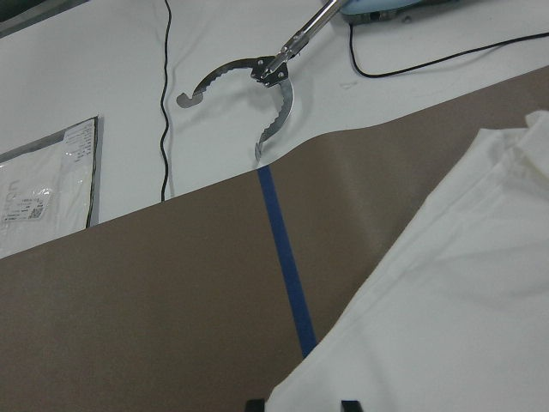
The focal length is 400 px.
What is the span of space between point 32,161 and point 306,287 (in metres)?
0.50

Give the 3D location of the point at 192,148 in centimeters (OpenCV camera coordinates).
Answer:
(-10.5, -7.7, 50.8)

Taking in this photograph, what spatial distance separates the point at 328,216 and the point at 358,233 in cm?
2.5

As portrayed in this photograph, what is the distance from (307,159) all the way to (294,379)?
163 millimetres

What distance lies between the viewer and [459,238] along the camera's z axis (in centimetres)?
24.4

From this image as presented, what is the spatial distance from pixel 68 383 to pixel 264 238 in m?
0.16

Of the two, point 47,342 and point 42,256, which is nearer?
point 47,342

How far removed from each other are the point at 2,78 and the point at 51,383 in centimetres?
70.1

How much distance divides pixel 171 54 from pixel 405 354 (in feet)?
1.91

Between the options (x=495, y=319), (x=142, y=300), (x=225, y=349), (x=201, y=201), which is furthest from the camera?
(x=201, y=201)

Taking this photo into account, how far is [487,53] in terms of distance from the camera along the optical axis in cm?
46.7

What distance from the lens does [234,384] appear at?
9.30 inches

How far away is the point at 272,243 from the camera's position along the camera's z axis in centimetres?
28.1

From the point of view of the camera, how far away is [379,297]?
0.23 m

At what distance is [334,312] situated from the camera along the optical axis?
245 mm

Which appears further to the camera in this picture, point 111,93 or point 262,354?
point 111,93

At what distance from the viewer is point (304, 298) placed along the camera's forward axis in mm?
254

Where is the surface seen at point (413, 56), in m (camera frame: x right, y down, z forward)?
(0.172, -0.189, 0.495)

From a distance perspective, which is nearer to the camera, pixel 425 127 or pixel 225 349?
pixel 225 349

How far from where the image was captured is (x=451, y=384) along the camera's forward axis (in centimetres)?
20.8

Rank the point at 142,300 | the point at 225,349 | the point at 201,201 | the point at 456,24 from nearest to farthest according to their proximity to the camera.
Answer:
the point at 225,349
the point at 142,300
the point at 201,201
the point at 456,24

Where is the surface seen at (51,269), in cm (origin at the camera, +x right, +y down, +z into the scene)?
(-18.0, 4.9, 32.0)

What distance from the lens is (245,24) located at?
0.63 m
